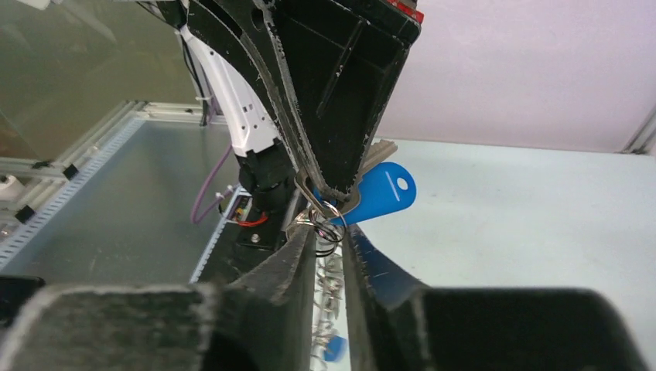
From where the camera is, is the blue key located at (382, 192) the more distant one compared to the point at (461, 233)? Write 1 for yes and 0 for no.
0
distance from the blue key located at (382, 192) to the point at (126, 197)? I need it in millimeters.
693 mm
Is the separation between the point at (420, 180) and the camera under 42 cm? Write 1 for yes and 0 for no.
0
